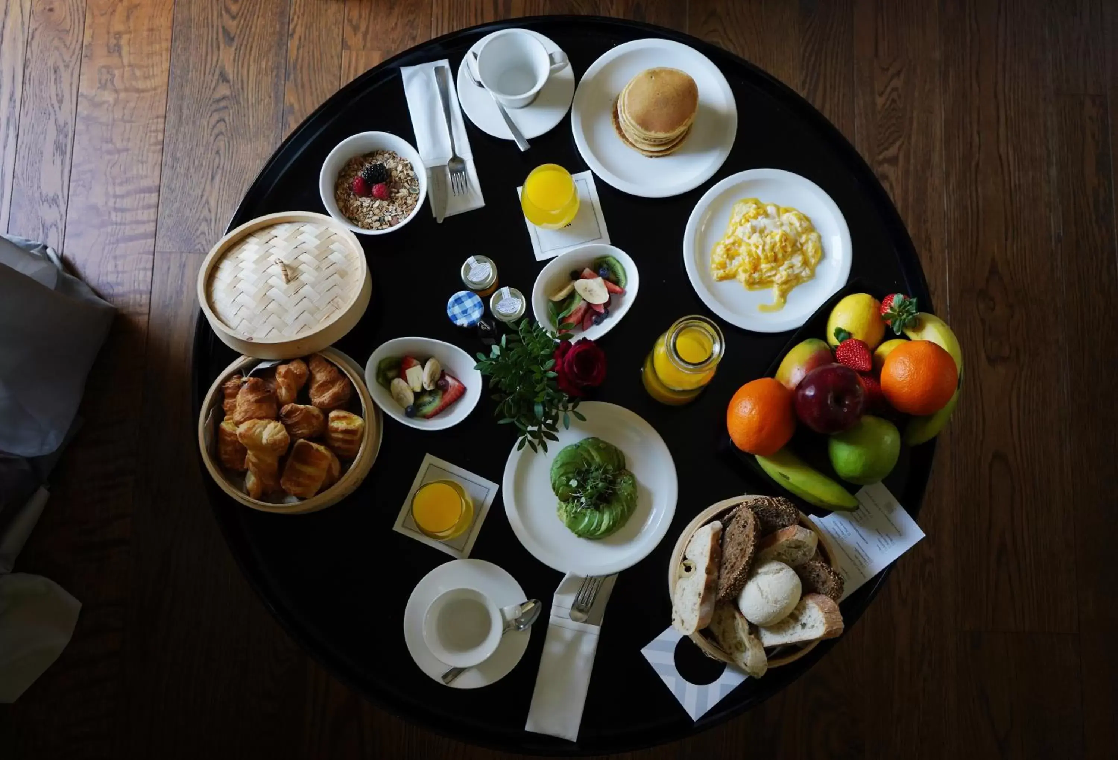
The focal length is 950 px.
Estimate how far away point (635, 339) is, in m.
1.275
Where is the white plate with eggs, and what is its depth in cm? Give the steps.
Pixel: (737, 292)
Endpoints: (683, 261), (849, 236)
Span in the image = sqrt((849 - 683)^2 + (261 - 236)^2) = 168 px
Physical span ≈ 22.8 cm
Distance = focal length * physical span / span in the image = 950 * 22.8 / 168 = 128.9 cm
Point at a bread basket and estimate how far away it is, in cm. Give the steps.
Pixel: (328, 494)
Endpoints: (198, 442), (379, 438)
Span in the image = sqrt((379 - 198)^2 + (442 - 438)^2) = 181 px
Physical span ≈ 22.4 cm
Distance = focal length * physical span / span in the image = 950 * 22.4 / 181 = 117.6 cm
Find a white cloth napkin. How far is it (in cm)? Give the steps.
Pixel: (567, 662)
Endpoints: (549, 734), (581, 577)
Span in the image = sqrt((581 - 549)^2 + (734 - 577)^2) = 160 px
Physical span ≈ 20.1 cm
Distance = focal length * physical span / span in the image = 950 * 20.1 / 160 = 119.3 cm
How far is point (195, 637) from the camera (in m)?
1.635
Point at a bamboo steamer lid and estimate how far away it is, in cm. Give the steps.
Pixel: (285, 285)
Endpoints: (200, 303), (368, 267)
Span in the image = sqrt((368 - 200)^2 + (303 - 267)^2) = 172 px
Physical span ≈ 21.5 cm
Distance = focal length * physical span / span in the image = 950 * 21.5 / 172 = 118.8 cm
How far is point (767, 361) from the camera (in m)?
1.278
